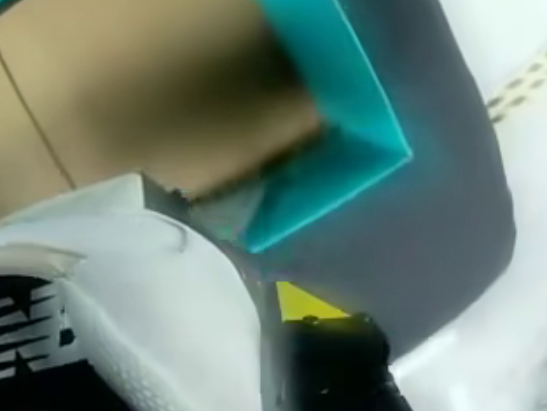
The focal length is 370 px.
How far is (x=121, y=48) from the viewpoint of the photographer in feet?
0.98

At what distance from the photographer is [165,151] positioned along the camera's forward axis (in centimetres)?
34.0

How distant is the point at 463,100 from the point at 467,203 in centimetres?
13.6

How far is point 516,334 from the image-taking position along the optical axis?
1884 millimetres

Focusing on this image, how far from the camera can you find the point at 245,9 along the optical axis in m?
0.31

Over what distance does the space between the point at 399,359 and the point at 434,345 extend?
1392 millimetres

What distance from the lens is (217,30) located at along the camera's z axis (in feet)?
1.02

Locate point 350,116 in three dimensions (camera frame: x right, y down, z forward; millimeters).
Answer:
(62, -69, 284)

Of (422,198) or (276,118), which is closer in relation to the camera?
(276,118)

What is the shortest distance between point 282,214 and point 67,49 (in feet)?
0.83

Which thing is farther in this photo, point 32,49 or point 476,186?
point 476,186

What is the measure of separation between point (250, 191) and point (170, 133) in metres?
0.10

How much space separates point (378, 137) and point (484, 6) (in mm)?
1394

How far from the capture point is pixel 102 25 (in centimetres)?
28.9

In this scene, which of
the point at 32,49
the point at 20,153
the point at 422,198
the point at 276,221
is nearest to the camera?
the point at 276,221

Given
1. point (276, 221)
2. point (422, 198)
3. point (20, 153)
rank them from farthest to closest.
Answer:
point (422, 198) > point (20, 153) > point (276, 221)

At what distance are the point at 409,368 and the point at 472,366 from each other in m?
0.56

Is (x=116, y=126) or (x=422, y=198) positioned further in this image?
(x=422, y=198)

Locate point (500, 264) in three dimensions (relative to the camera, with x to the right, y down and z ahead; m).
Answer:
(0.361, 0.108, 0.505)

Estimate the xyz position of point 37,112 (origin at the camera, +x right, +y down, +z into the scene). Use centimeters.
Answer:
(-23.2, -8.4, 30.2)

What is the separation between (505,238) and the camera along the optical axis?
48.7cm

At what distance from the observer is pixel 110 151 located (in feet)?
1.08

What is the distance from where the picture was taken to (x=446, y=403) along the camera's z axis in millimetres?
1941
